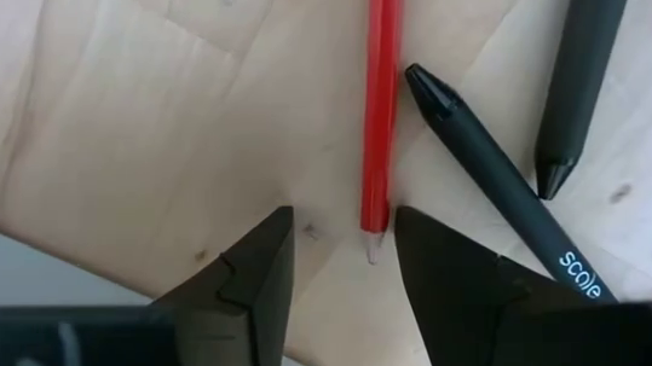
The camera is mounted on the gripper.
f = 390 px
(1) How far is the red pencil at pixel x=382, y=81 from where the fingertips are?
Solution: 4.4 cm
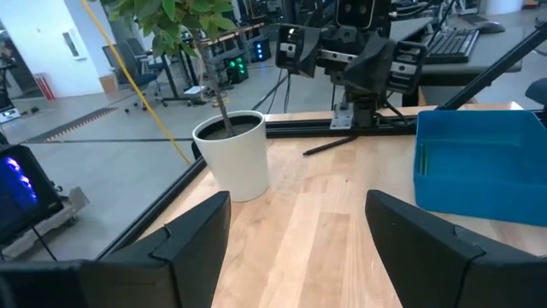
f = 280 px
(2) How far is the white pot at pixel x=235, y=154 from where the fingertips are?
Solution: 35.5 cm
